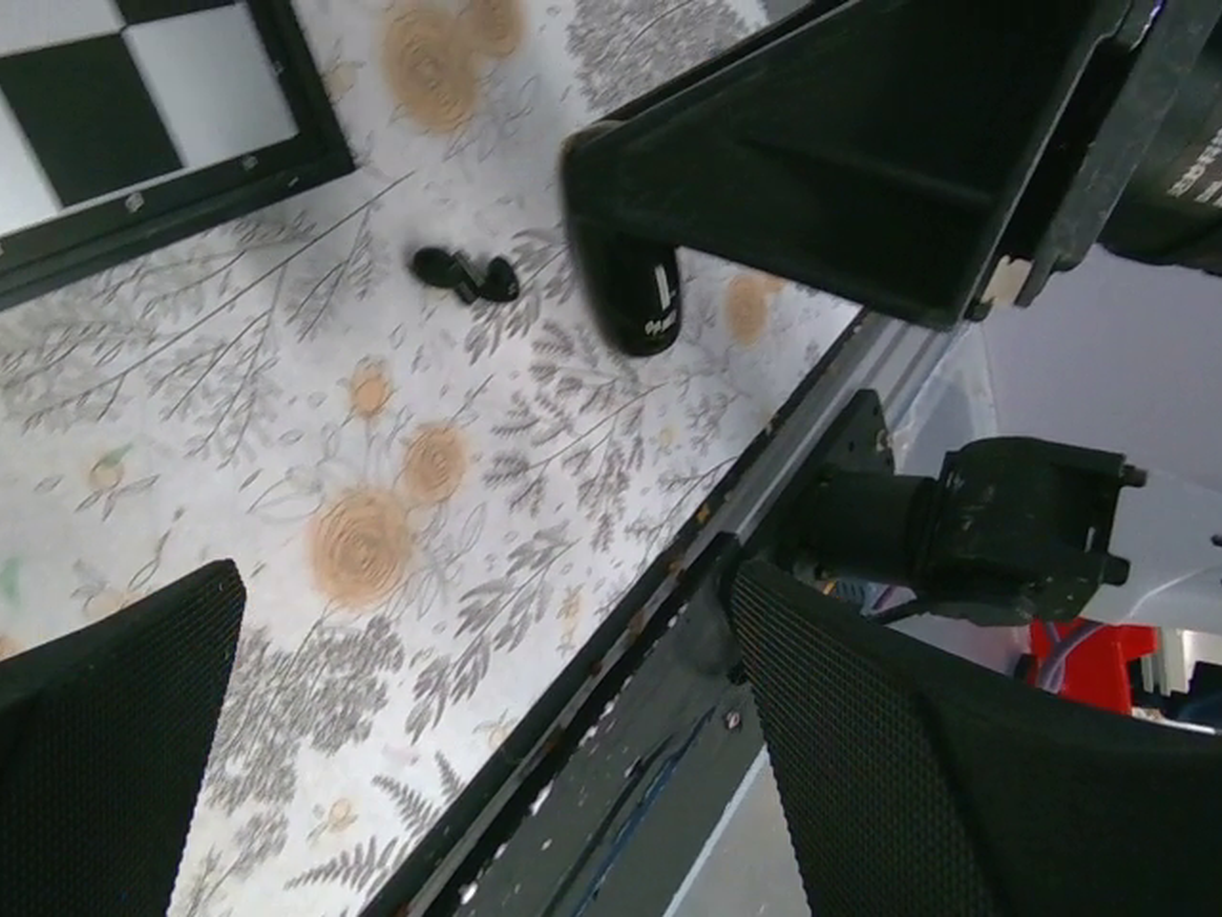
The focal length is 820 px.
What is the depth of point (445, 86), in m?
0.298
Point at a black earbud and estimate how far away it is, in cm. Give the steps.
Position in the image: (442, 268)
Opposite edges: (411, 269), (519, 287)
Apparent span = sqrt((519 - 411)^2 + (287 - 269)^2) = 109 px
Actual span: about 4.2 cm
Depth = focal length * actual span / apparent span = 820 * 4.2 / 109 = 31.6 cm
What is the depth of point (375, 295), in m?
0.282
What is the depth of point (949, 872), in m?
0.081
